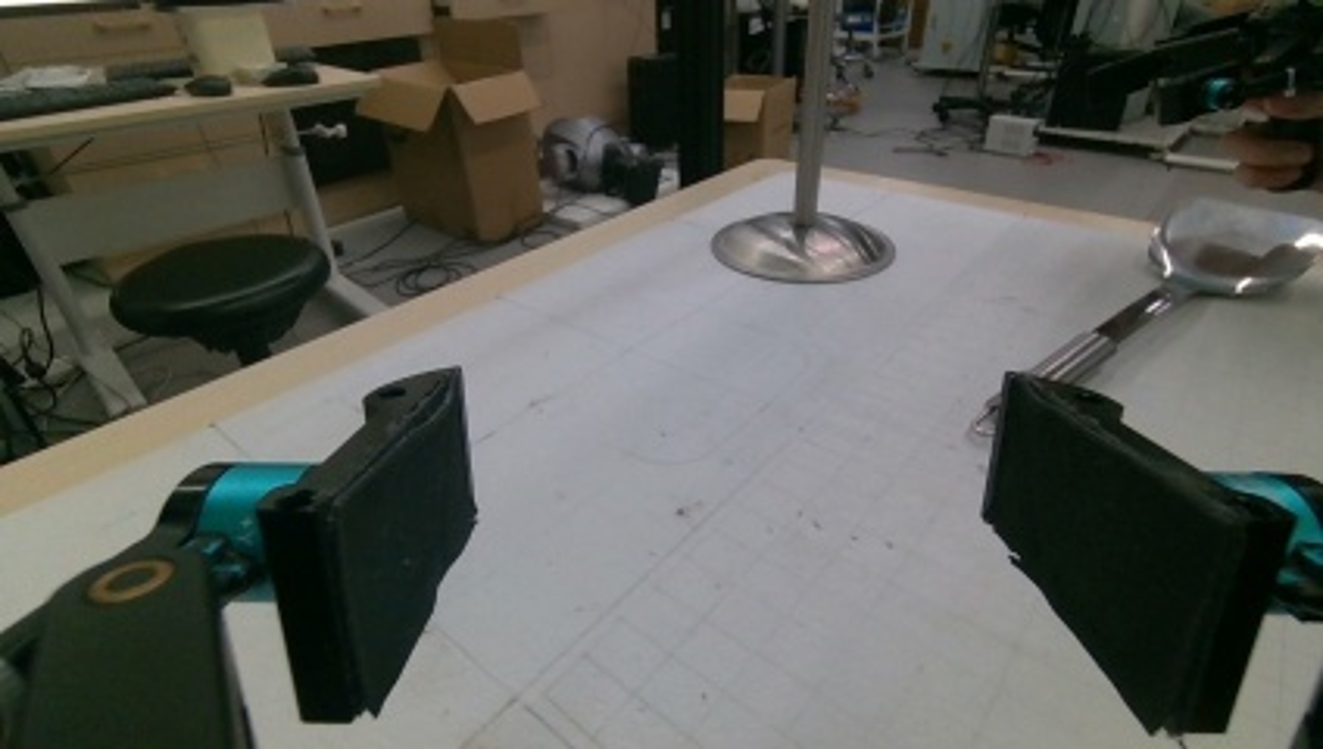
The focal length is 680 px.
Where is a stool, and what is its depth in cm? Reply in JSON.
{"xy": [223, 291], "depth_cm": 101.2}
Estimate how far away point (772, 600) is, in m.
0.26
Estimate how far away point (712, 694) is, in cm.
22.9
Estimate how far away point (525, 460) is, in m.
0.34
